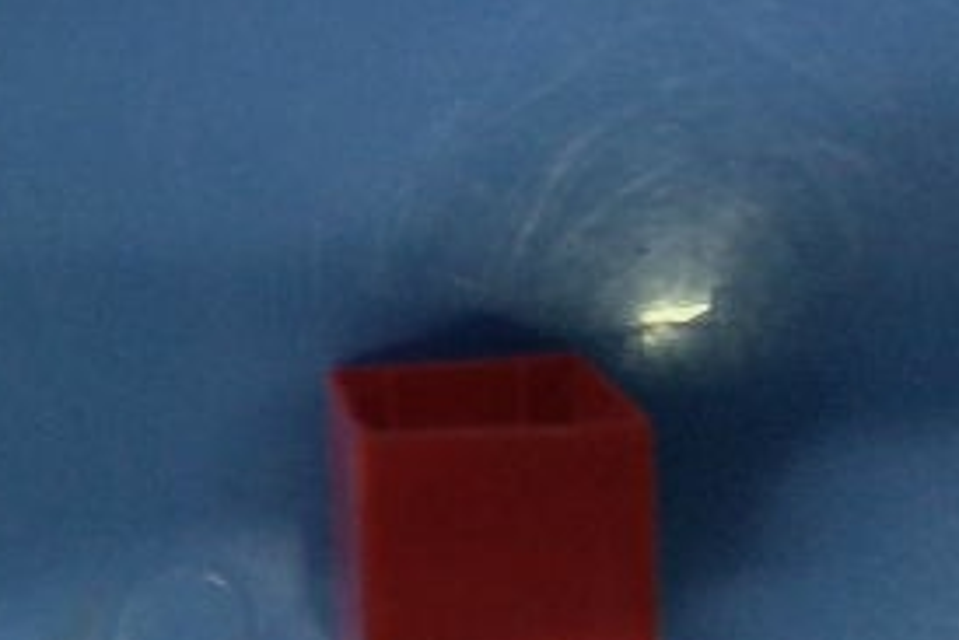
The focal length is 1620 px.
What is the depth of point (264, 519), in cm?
20.1
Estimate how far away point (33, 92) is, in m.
0.19
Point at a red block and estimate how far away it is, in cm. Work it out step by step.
Position in the image: (491, 480)
Edges: (346, 637), (657, 621)
Size in pixels = √((657 - 346)² + (637 - 621)²) = 311 px
Physical size ≈ 3.3 cm
Distance from the camera = focal length · physical size / size in pixels = 1620 · 3.3 / 311 = 17.2 cm
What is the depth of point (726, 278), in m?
0.20
